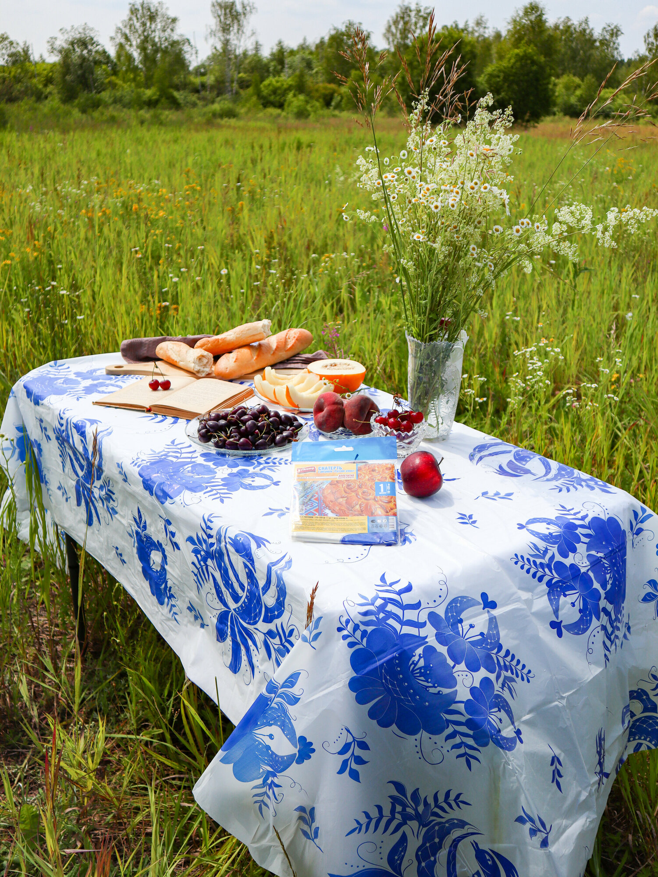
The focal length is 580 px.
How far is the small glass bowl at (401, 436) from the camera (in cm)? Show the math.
Edges: (371, 423), (426, 423)
Actual size ~ 13.0 cm
Size in the image = 426 - 371 = 55 px
Distance = focal length * actual size / size in the image = 580 * 13.0 / 55 = 137.1 cm
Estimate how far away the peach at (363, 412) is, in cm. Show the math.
Edges: (361, 394), (361, 434)
Actual size ~ 9.8 cm
Size in the image = 434 - 394 = 40 px
Distance = focal length * actual size / size in the image = 580 * 9.8 / 40 = 142.1 cm
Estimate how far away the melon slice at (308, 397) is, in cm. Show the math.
Edges: (287, 391), (331, 386)
Actual size ~ 12.6 cm
Size in the image = sqrt((331 - 287)**2 + (391 - 386)**2) = 44 px
Distance = focal length * actual size / size in the image = 580 * 12.6 / 44 = 166.1 cm
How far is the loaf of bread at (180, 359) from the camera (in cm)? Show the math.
Edges: (157, 345), (212, 371)
Actual size ~ 20.6 cm
Size in the image = sqrt((212 - 157)**2 + (371 - 345)**2) = 61 px
Distance = focal length * actual size / size in the image = 580 * 20.6 / 61 = 195.9 cm
